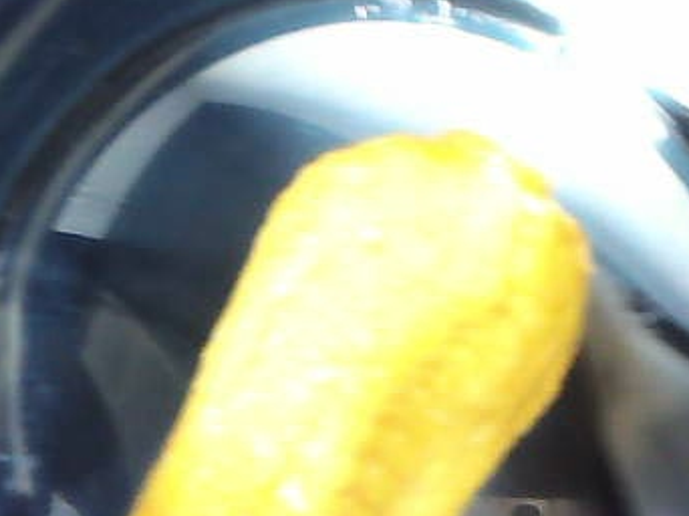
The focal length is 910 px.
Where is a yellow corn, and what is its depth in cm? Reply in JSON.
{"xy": [387, 319], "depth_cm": 10.7}
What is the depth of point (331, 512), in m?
0.102
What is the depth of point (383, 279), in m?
0.108
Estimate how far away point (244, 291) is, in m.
0.115
